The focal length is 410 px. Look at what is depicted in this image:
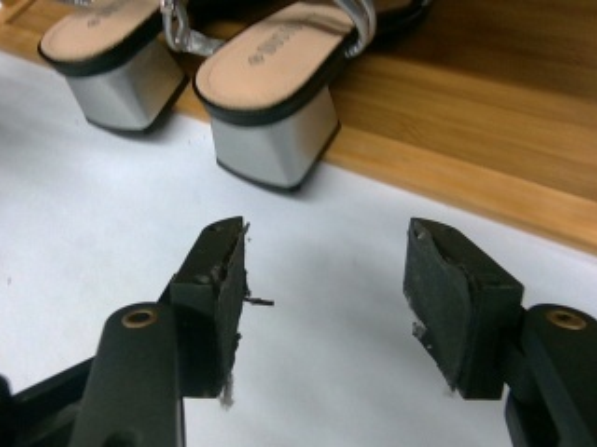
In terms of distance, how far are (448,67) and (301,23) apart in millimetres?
92

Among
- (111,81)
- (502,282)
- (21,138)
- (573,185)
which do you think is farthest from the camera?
(21,138)

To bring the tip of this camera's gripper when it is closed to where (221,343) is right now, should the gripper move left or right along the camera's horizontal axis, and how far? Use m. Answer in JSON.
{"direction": "left", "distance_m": 0.021}

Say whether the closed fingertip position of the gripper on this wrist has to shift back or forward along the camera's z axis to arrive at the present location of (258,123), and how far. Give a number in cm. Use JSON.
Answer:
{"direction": "forward", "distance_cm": 4.9}

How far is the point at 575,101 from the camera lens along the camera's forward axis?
20.5cm

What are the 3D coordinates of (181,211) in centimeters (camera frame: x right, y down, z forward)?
(-6.3, -0.6, 21.6)

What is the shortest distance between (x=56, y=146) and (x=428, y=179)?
0.226 m

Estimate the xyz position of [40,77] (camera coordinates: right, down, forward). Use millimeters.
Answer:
(-188, -107, 289)

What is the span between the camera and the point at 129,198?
0.740 ft

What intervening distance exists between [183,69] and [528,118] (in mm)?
200

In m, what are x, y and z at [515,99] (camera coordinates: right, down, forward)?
(0.113, -0.064, 0.212)

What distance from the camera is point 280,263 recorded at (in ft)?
0.635

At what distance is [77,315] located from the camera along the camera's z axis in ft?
0.646

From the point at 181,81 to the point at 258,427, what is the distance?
20.0 centimetres

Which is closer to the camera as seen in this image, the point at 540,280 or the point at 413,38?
the point at 540,280

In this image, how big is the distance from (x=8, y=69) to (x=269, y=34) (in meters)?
0.240

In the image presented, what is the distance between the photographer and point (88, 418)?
49mm

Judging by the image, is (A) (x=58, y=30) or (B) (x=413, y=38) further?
(B) (x=413, y=38)

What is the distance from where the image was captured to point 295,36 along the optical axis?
18.2 cm

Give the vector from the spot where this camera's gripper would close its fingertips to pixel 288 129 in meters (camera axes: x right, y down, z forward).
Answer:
(-0.011, -0.046, 0.057)

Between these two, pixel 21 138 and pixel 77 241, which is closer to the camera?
pixel 77 241

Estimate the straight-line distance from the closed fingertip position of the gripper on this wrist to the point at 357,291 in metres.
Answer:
0.076

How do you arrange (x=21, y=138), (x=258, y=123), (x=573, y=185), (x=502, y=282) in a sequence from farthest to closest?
1. (x=21, y=138)
2. (x=573, y=185)
3. (x=258, y=123)
4. (x=502, y=282)

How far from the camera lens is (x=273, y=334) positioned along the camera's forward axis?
179 mm

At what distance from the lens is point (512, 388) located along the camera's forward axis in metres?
0.071

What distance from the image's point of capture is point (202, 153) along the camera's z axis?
0.762 ft

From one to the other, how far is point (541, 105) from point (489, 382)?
18.2 centimetres
